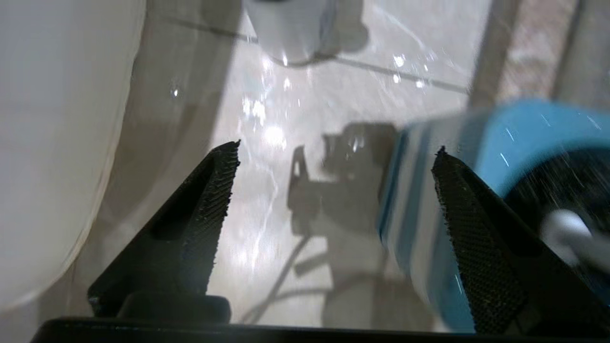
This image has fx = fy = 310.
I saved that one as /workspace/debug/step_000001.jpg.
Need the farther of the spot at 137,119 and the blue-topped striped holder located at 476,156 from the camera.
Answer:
the spot at 137,119
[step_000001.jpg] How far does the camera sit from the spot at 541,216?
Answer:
0.124m
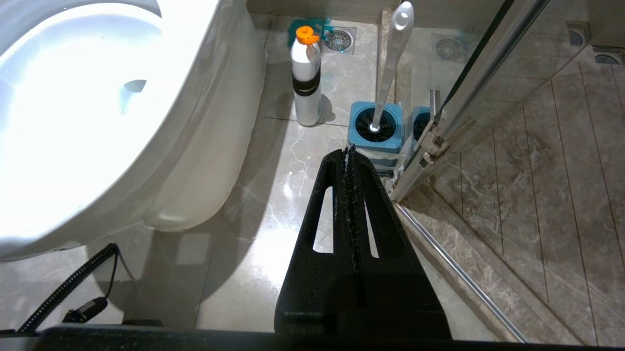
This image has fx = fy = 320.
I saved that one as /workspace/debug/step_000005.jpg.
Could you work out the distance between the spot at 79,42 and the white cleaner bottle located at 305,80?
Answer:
0.400m
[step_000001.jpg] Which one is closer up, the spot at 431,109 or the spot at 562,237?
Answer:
the spot at 562,237
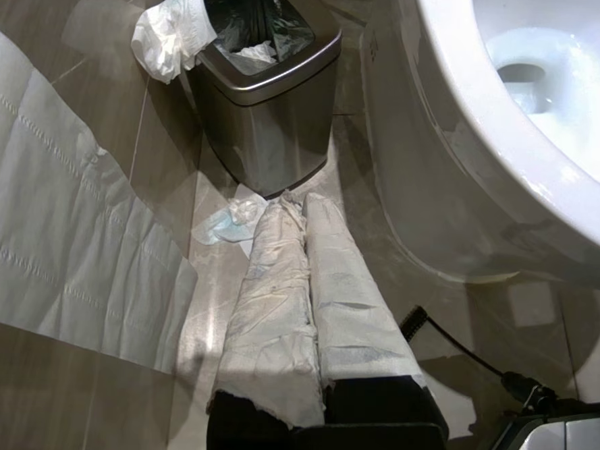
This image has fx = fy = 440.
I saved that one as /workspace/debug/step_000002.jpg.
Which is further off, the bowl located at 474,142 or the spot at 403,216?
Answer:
the spot at 403,216
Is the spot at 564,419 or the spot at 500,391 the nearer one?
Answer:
the spot at 564,419
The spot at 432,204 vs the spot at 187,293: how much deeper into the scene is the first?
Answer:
0.227m
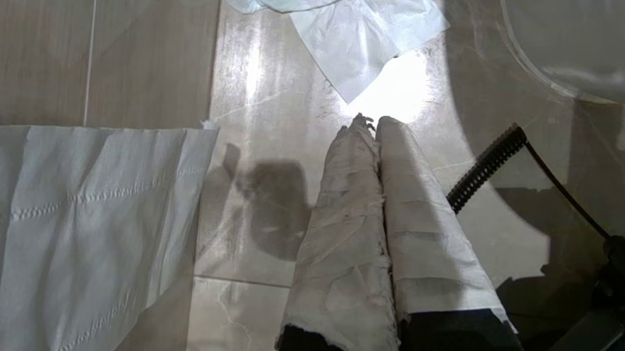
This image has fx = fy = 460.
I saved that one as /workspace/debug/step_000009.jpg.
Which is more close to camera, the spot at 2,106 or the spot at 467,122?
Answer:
the spot at 2,106
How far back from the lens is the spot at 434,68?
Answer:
0.574m
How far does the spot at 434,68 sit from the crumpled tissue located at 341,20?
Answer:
0.131m
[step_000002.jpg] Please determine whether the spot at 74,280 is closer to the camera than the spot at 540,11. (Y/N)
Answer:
Y
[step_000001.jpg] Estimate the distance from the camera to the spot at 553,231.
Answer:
0.120m
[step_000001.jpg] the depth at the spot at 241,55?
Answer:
0.306m
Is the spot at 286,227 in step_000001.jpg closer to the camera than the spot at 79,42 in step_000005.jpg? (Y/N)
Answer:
Y
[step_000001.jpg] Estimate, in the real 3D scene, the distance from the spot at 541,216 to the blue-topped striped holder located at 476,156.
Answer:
0.043m
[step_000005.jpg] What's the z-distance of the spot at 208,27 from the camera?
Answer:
0.406m
